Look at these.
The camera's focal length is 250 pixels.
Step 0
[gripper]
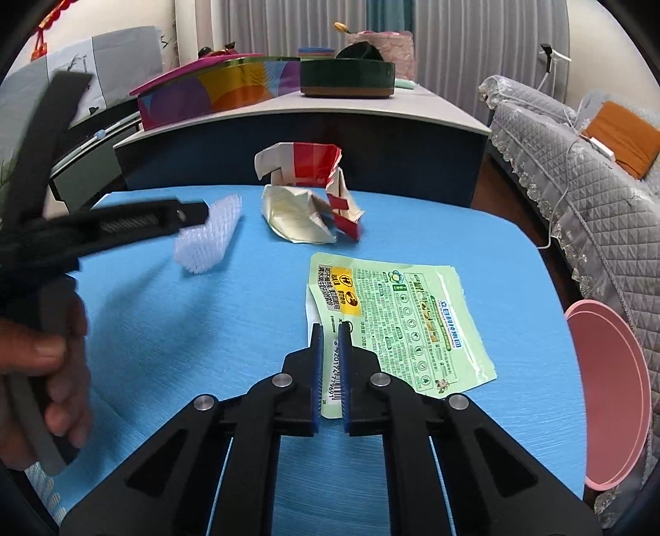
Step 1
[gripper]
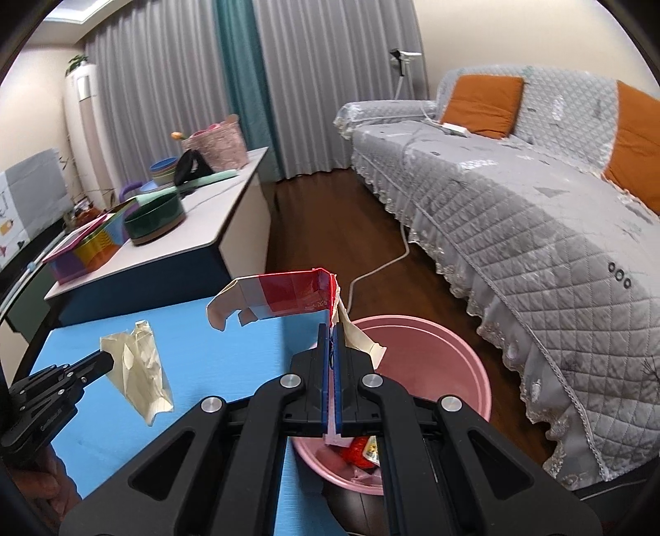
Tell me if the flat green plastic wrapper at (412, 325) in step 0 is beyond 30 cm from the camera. no
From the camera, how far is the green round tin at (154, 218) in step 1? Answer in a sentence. The estimated depth of the green round tin at (154, 218) in step 1 from the camera is 39.9 cm.
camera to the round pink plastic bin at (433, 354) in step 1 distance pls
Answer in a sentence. The round pink plastic bin at (433, 354) in step 1 has a depth from the camera of 34.6 cm.
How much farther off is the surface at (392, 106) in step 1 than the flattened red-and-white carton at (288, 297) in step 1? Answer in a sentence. How much farther the surface at (392, 106) in step 1 is than the flattened red-and-white carton at (288, 297) in step 1 from the camera: 127.1 cm.
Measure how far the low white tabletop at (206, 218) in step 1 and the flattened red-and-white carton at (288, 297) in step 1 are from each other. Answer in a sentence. Measured point to point, the low white tabletop at (206, 218) in step 1 and the flattened red-and-white carton at (288, 297) in step 1 are 39.4 cm apart.
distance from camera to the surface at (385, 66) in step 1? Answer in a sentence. Seen from the camera, the surface at (385, 66) in step 1 lies at a depth of 162.8 cm.
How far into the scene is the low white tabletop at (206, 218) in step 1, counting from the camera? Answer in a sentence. The distance between the lens and the low white tabletop at (206, 218) in step 1 is 45.2 cm.
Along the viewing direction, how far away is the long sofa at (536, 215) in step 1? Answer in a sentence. The camera sees the long sofa at (536, 215) in step 1 at a depth of 32.1 cm.
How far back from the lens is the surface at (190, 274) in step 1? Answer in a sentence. Measured from the camera, the surface at (190, 274) in step 1 is 37.9 cm away.
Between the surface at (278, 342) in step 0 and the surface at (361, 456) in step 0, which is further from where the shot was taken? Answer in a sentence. From the camera's viewpoint, the farther of the surface at (361, 456) in step 0 and the surface at (278, 342) in step 0 is the surface at (278, 342) in step 0.
